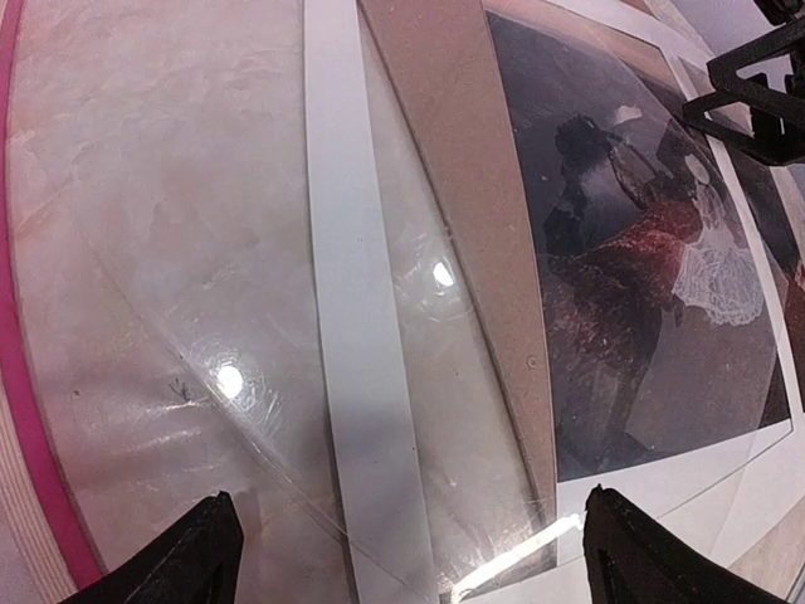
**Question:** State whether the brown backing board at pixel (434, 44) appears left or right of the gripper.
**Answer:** right

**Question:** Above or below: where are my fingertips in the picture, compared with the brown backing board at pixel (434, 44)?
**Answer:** below

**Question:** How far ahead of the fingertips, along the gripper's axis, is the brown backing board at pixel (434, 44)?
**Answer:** 6.5in

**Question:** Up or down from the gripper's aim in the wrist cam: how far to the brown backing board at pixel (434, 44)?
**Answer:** up: 4.6in

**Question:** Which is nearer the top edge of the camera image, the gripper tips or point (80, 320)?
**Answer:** point (80, 320)

